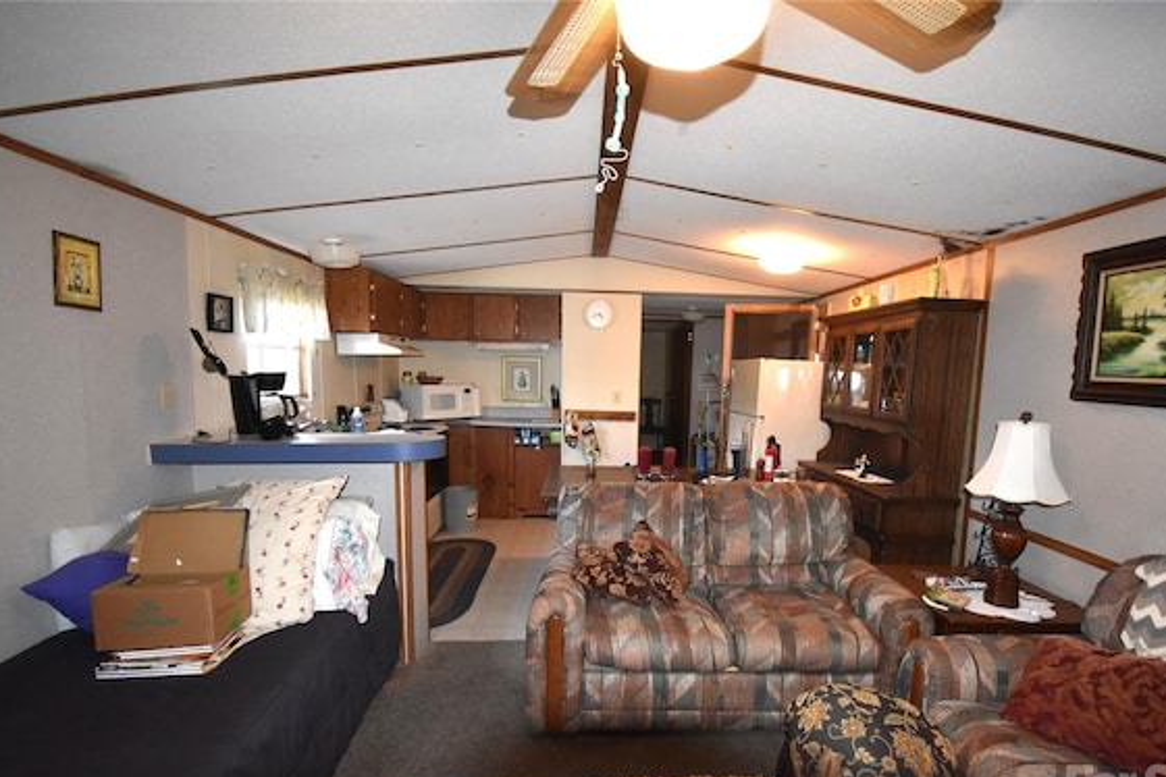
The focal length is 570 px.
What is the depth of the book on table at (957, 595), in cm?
235.7
